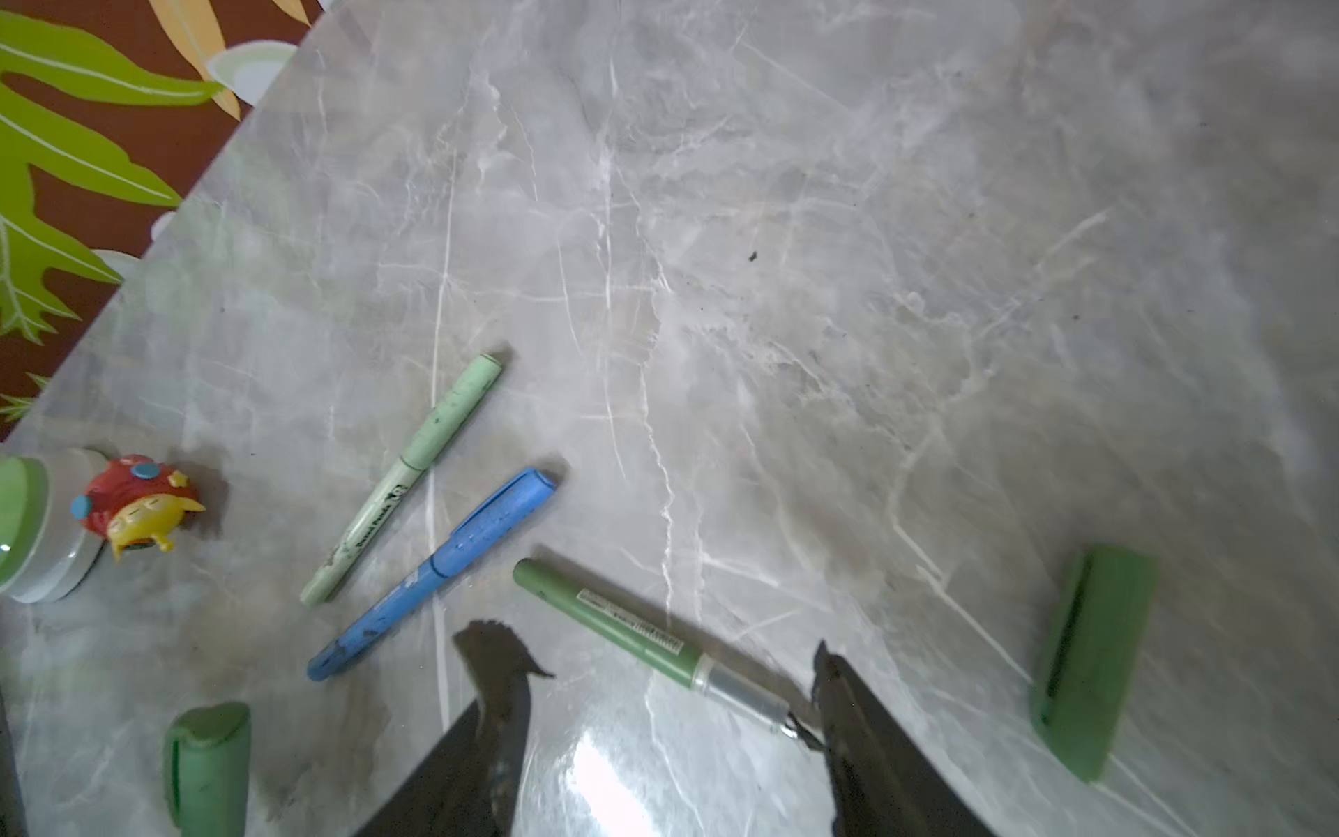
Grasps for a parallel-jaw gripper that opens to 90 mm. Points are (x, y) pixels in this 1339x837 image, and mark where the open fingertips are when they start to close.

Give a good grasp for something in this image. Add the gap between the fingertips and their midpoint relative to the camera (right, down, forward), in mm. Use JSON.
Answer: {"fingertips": [[421, 545], [448, 616]], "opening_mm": 33, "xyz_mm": [-101, 66, 203]}

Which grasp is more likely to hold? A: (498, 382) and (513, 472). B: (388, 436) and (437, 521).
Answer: B

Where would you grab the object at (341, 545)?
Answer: [[390, 458], [424, 508]]

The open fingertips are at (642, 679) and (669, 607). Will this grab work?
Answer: Yes

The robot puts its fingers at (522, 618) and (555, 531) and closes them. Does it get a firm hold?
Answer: No

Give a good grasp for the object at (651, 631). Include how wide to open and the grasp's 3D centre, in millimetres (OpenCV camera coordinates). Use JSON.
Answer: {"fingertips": [[629, 686], [664, 589]], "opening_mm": 34, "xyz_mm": [-8, 75, 171]}

